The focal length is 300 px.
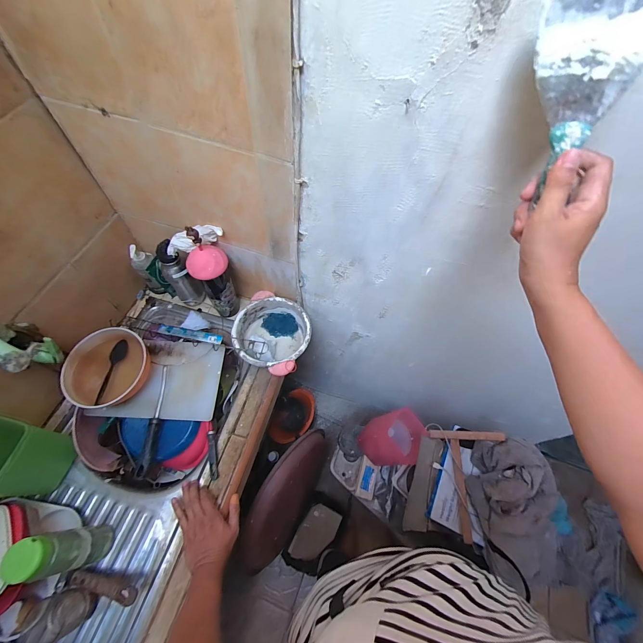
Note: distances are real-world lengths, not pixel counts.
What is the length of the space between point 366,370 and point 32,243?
100.3 centimetres

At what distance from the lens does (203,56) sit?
1.301 feet

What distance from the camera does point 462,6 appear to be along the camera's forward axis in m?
0.294

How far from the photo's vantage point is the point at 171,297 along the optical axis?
944mm

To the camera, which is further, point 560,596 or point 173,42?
point 560,596

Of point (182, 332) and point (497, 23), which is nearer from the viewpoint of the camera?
point (497, 23)

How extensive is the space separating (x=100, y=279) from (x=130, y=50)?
0.546 meters

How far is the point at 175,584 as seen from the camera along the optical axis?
62.9cm

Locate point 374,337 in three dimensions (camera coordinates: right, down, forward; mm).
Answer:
(161, 47, 903)

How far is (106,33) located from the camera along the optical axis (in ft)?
1.358

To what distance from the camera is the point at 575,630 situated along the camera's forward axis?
1165mm

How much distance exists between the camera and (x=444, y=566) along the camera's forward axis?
380mm

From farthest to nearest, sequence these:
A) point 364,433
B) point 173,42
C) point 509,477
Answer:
1. point 364,433
2. point 509,477
3. point 173,42

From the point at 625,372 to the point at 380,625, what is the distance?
0.329 meters

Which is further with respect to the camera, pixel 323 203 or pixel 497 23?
pixel 323 203

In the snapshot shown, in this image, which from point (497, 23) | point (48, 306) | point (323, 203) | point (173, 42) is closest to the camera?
point (497, 23)

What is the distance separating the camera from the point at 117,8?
1.276 feet

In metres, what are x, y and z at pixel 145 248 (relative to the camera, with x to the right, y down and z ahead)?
(-0.501, -0.209, 0.850)

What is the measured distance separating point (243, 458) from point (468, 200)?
2.353 feet

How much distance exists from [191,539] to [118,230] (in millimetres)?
773

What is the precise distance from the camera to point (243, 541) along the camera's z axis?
92.1 centimetres

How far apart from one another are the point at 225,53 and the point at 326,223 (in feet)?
0.923

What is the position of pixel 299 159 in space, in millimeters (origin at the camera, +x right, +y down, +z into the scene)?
(-36, -259, 476)
